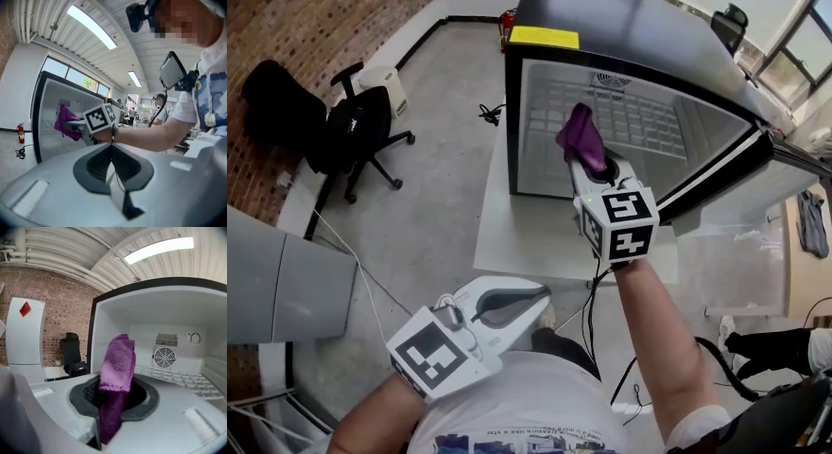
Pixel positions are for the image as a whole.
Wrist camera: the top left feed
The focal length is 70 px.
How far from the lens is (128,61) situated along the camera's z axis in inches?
69.41

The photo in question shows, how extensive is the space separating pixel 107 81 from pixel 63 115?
347.2 centimetres

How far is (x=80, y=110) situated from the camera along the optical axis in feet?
1.585

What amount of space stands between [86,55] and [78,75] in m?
0.921

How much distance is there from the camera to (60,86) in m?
0.204

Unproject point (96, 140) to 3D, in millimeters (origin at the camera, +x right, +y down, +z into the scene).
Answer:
(-57, 93, 213)

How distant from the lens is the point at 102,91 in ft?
11.875

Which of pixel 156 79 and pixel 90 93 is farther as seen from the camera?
pixel 156 79

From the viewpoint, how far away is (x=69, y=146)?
41.4 cm

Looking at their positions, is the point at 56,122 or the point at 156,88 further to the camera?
the point at 156,88

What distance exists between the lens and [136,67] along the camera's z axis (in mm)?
1984

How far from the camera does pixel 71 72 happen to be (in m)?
2.045

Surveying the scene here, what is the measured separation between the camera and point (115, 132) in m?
0.217

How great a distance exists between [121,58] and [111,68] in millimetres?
766

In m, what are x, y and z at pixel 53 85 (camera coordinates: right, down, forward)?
(-0.233, -0.108, 0.193)

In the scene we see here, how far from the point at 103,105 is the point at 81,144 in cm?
46.1

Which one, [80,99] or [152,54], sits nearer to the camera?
[80,99]
